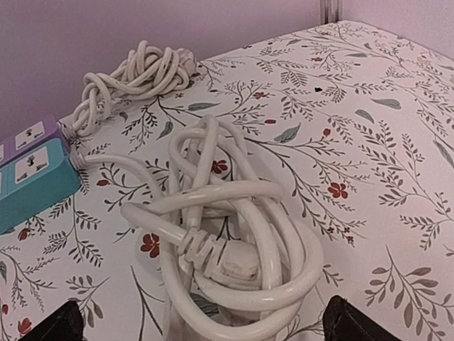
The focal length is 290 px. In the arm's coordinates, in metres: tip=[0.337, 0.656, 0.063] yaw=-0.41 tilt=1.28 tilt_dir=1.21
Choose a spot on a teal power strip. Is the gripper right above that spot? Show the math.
Teal power strip: at (40, 179)
Going straight down, the gripper lands at: (203, 319)
Offset right in the image ≈ -0.128 m
Offset up in the image ≈ 0.114 m
Image right, in the arm's axes = (cos(yaw), sin(yaw)) = (cos(-0.41), sin(-0.41)) = (0.917, -0.399)
Image up, in the arm's axes = (-sin(yaw), cos(yaw)) = (0.399, 0.917)
Move = offset right · image right + offset up · image up = -0.128 · (0.917, -0.399) + 0.114 · (0.399, 0.917) = (-0.072, 0.156) m
New position = tip + move = (0.337, 0.656) + (-0.072, 0.156) = (0.265, 0.812) m
Length of the move = √((-0.072)² + 0.156²) = 0.172 m
Lined up (within 0.02 m)? 0.172 ≥ 0.02, so no
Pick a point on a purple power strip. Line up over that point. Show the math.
Purple power strip: at (46, 129)
Going straight down, the gripper lands at: (203, 319)
Offset right in the image ≈ -0.154 m
Offset up in the image ≈ 0.187 m
Image right, in the arm's axes = (cos(yaw), sin(yaw)) = (cos(-0.41), sin(-0.41)) = (0.917, -0.399)
Image up, in the arm's axes = (-sin(yaw), cos(yaw)) = (0.399, 0.917)
Move = offset right · image right + offset up · image up = -0.154 · (0.917, -0.399) + 0.187 · (0.399, 0.917) = (-0.067, 0.233) m
New position = tip + move = (0.337, 0.656) + (-0.067, 0.233) = (0.270, 0.889) m
Length of the move = √((-0.067)² + 0.233²) = 0.242 m
Lined up before the move (within 0.02 m)? 0.242 ≥ 0.02, so no
